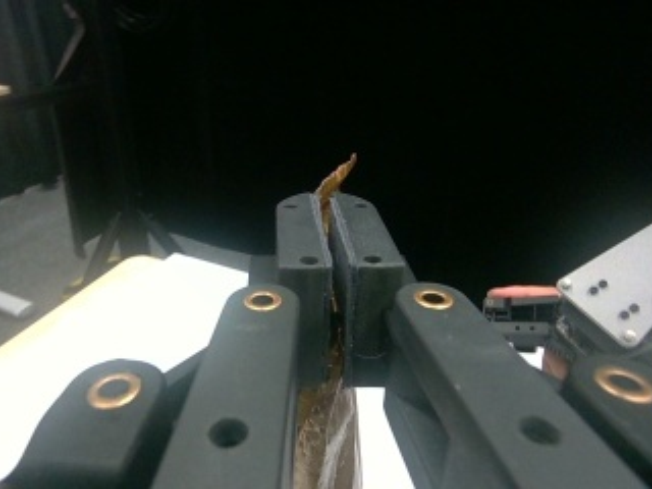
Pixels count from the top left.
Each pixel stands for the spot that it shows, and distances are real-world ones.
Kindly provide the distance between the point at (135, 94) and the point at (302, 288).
152.8 centimeters
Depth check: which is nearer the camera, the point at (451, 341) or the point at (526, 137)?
the point at (451, 341)
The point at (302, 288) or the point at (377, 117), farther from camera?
the point at (377, 117)
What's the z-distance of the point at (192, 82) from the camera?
131.5 centimeters
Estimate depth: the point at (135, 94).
139.1 centimeters
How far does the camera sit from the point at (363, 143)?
121.9 centimeters
